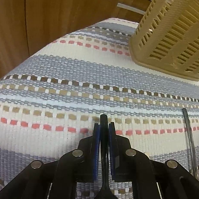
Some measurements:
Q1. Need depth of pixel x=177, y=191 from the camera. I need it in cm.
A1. 4.5 centimeters

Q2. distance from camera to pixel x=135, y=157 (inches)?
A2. 2.9 inches

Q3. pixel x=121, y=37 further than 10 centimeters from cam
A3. yes

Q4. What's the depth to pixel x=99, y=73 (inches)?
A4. 6.8 inches

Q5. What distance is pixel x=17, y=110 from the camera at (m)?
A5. 0.125 meters

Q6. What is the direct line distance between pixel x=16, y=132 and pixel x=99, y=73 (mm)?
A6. 125 millimeters

